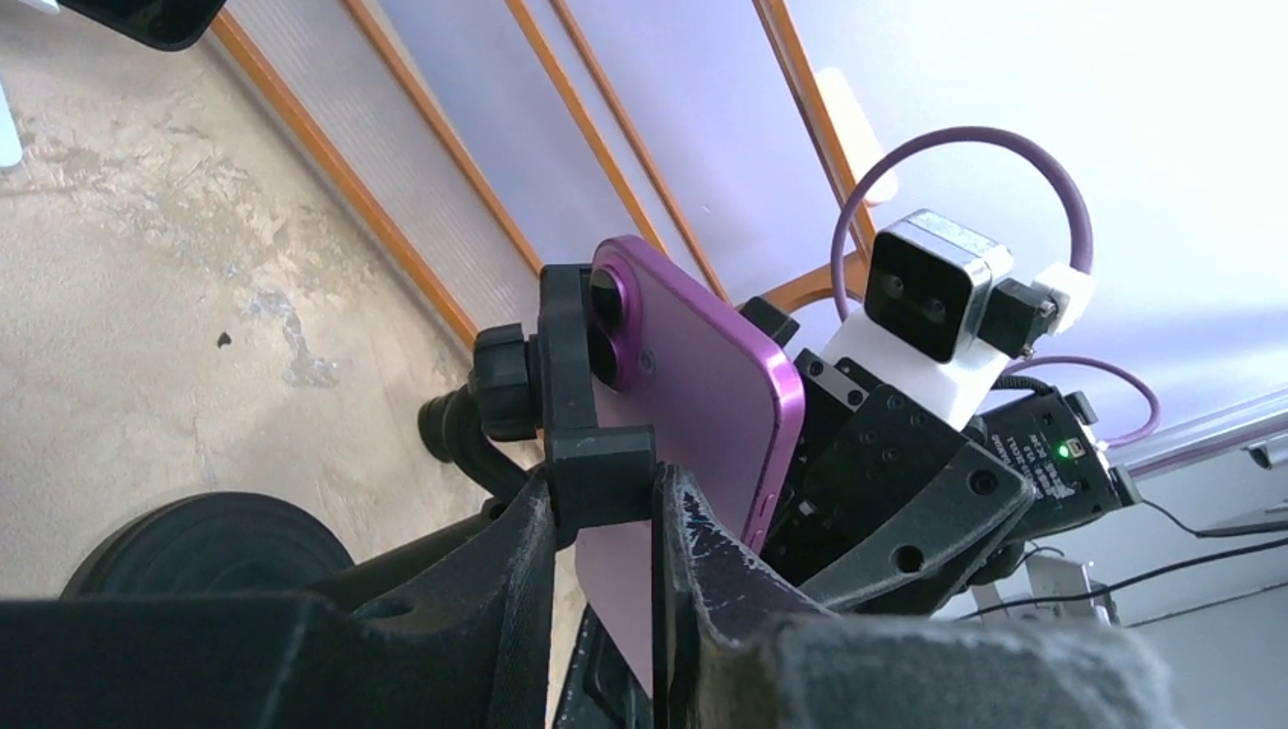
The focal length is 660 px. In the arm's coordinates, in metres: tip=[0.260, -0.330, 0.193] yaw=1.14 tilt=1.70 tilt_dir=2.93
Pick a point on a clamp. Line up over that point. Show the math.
Clamp: at (574, 372)
Going straight down, the gripper lands at: (113, 717)
Gap right in the picture ≈ -0.025 m, ignoring height (the point only appears right of the landing spot because of the viewpoint)
Gap up in the picture ≈ 0.009 m
Picture right, in the arm's axes = (cos(yaw), sin(yaw)) = (cos(1.14), sin(1.14)) = (0.418, 0.909)
Picture up, in the arm's axes = (-sin(yaw), cos(yaw)) = (-0.909, 0.418)
Move = gap right × picture right + gap up × picture up = -0.025 × (0.418, 0.909) + 0.009 × (-0.909, 0.418) = (-0.019, -0.019) m
New position = tip + move = (0.260, -0.330) + (-0.019, -0.019) = (0.241, -0.349) m
Distance to move = √((-0.019)² + (-0.019)²) = 0.027 m
Lined up already (within 0.02 m)? 0.027 ≥ 0.02, so no
